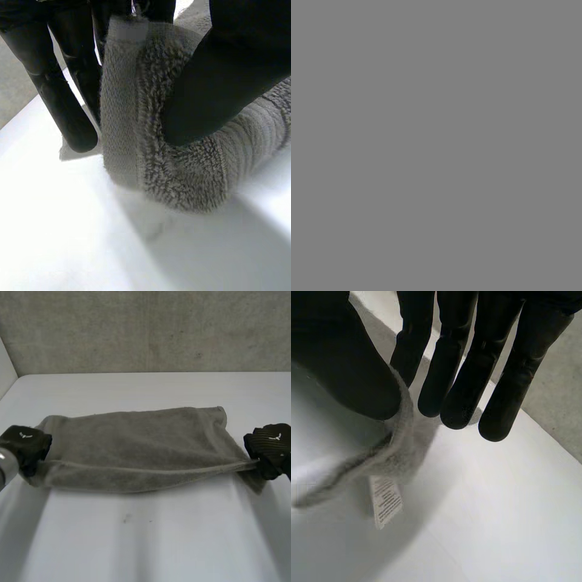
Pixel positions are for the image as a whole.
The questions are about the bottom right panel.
Point (499, 520) appears at a camera distance of 283 mm.
Checking point (522, 434) against point (310, 439), the one with less depth is point (310, 439).
In this photo, of point (581, 489) and point (531, 399), the one closer to the camera is point (581, 489).
Between point (310, 439) and point (522, 434), the distance is 436 mm.
From the look of it, point (340, 506) is 181 mm from the camera.
Point (411, 563) lies at roughly 186 mm from the camera.
